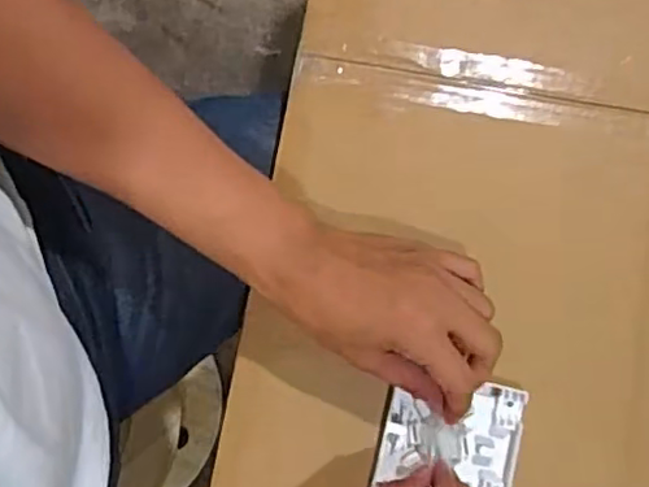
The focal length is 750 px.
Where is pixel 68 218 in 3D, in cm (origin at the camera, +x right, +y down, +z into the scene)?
(-15.7, -1.5, 46.8)

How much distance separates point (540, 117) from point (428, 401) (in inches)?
8.67

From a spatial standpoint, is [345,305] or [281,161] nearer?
[345,305]

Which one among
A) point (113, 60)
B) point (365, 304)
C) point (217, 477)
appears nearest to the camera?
point (113, 60)

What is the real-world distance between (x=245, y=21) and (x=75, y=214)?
948 millimetres

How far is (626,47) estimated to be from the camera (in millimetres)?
553

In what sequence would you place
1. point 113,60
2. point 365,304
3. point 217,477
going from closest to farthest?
point 113,60, point 365,304, point 217,477

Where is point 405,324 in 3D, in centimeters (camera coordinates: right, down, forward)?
(4.6, 4.6, 42.8)

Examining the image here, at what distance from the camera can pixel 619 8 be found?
1.840ft

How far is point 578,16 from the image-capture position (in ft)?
1.830

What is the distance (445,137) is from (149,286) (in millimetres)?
238

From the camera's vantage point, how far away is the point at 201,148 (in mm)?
408

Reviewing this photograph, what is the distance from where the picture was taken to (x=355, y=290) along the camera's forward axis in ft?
1.412

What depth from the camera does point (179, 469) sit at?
1.167 metres

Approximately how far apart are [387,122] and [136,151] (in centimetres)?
20.7

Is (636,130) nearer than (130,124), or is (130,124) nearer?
(130,124)

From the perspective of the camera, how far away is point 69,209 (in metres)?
0.467

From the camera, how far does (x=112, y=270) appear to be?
0.485 meters

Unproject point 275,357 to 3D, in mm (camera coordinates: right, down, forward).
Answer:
(-33, 77, 509)

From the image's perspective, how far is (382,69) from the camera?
21.53 inches

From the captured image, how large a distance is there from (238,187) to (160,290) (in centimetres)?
12.1

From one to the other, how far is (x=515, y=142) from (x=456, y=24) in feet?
0.323
